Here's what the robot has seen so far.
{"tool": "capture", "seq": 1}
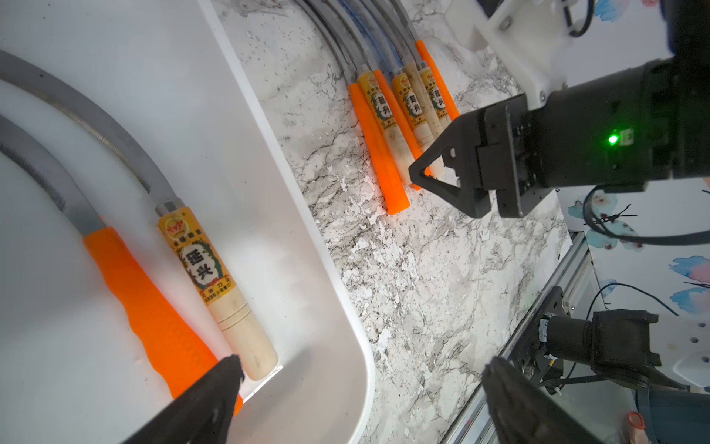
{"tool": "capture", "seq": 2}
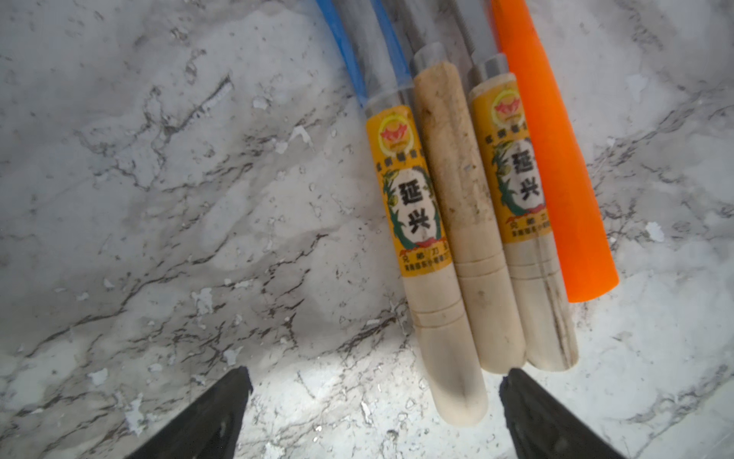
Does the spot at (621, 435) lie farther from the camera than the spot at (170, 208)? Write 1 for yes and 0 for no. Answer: 1
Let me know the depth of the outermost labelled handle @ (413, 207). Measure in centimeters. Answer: 10
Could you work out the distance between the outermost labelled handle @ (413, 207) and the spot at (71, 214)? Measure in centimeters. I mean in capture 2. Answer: 14
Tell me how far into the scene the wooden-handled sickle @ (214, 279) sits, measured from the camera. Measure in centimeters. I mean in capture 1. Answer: 17
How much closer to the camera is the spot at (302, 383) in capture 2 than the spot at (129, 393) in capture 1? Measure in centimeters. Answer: 4
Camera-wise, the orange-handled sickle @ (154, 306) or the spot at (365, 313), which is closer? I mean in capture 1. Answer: orange-handled sickle @ (154, 306)
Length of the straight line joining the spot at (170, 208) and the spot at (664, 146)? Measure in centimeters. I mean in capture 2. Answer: 27
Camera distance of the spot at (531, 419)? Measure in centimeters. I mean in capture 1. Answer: 6
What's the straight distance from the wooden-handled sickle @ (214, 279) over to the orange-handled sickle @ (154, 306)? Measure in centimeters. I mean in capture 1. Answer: 4
